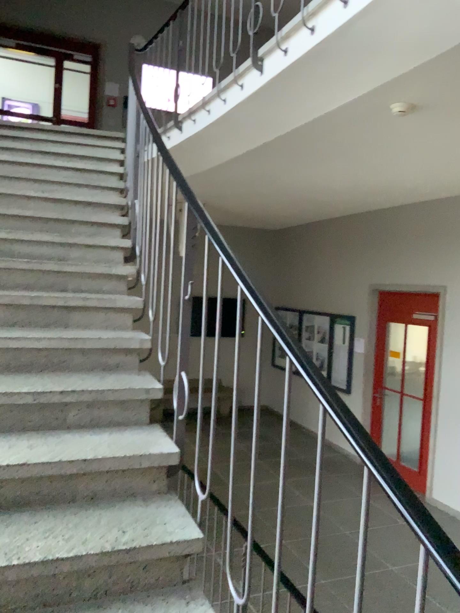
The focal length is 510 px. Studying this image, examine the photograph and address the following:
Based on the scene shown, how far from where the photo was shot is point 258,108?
11.3 feet

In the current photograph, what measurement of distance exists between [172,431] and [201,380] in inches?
15.5

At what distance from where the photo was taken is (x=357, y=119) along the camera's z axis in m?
3.24

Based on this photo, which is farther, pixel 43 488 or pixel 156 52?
pixel 156 52

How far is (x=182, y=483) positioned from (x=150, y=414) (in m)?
0.37

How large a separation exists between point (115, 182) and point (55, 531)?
10.4ft

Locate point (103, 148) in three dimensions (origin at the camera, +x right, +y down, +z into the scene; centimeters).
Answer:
(-117, -141, 477)

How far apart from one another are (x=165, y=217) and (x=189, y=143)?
2.42m

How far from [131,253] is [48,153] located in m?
1.57

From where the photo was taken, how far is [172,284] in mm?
2182

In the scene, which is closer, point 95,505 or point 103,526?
point 103,526

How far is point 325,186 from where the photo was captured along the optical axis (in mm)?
4992

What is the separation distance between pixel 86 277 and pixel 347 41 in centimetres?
180

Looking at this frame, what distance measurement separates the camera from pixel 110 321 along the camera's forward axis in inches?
98.4

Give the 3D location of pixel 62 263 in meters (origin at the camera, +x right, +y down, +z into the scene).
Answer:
(-0.95, -0.21, 2.90)

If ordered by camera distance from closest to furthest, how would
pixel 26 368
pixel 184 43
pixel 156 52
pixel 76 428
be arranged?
pixel 76 428, pixel 26 368, pixel 184 43, pixel 156 52

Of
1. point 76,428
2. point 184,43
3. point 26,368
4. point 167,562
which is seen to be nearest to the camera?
point 167,562

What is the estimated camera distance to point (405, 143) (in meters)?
3.66

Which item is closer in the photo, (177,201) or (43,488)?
(43,488)

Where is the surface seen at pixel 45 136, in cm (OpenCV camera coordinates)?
(-163, -145, 454)

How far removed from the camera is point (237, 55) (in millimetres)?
3469

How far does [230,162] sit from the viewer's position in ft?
14.9

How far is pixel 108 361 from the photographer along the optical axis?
7.50 ft
